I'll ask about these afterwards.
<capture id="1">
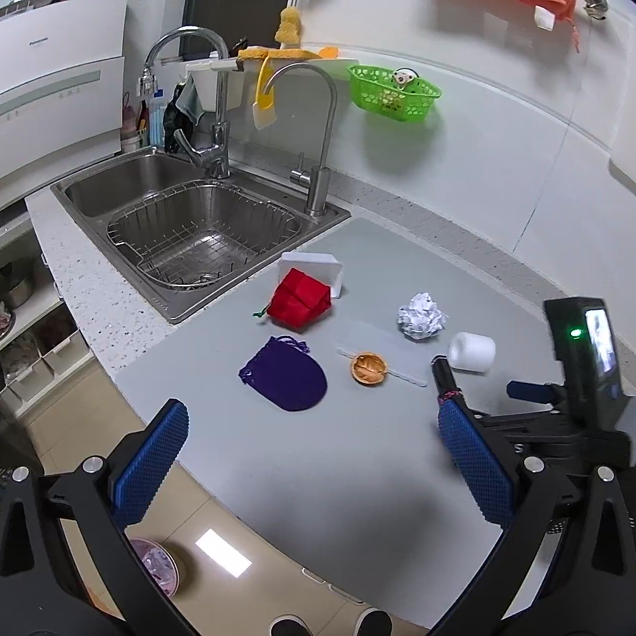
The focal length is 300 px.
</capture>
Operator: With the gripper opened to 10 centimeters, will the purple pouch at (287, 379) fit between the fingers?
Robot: Yes
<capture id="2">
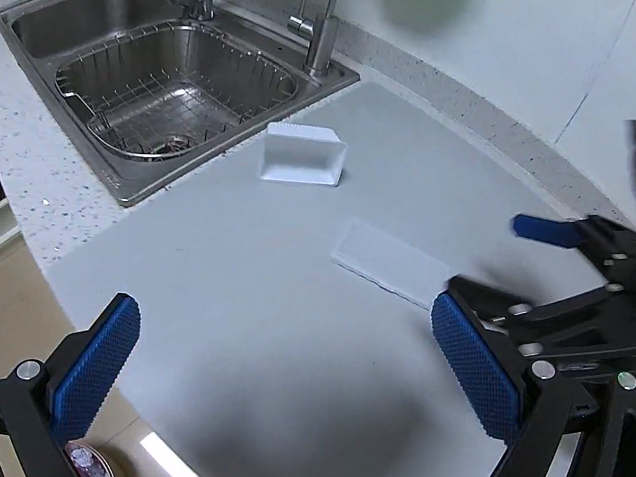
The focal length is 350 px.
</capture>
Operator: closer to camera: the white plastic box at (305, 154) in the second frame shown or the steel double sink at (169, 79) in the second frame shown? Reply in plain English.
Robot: Checking the white plastic box at (305, 154) in the second frame shown against the steel double sink at (169, 79) in the second frame shown, the one with less depth is the white plastic box.
